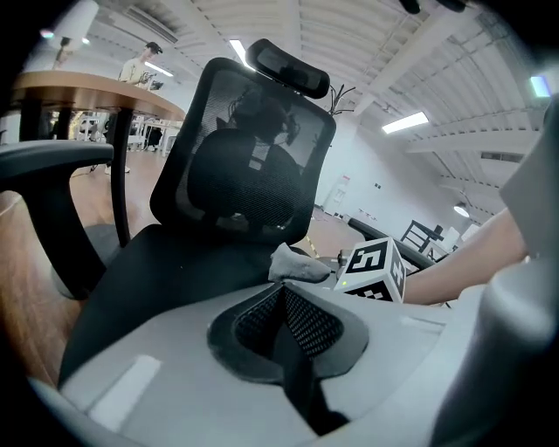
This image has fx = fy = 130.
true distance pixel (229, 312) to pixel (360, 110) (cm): 387
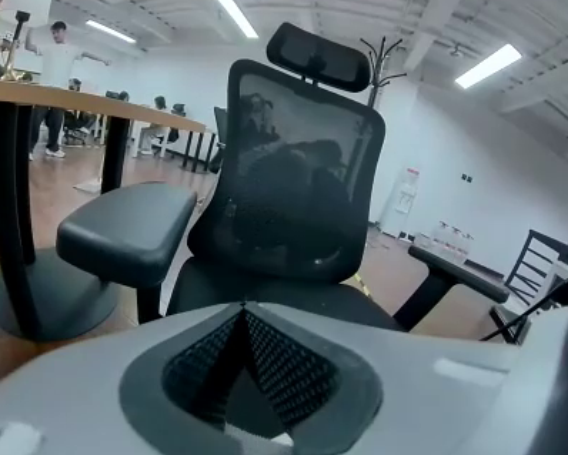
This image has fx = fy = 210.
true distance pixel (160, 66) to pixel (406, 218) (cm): 560
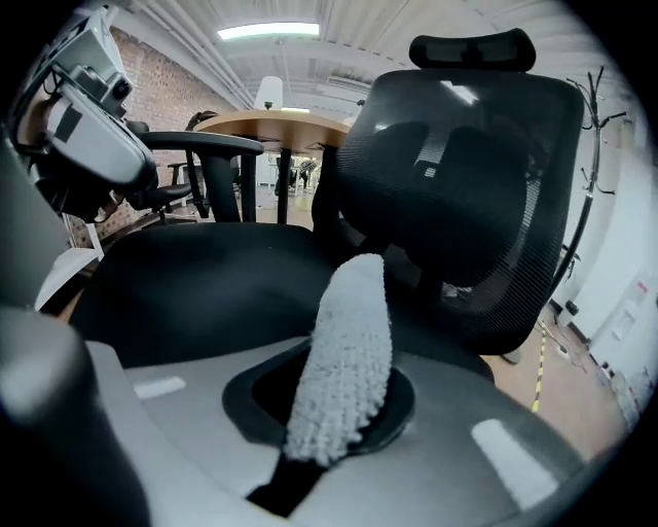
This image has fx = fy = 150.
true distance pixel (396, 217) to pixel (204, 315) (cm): 28
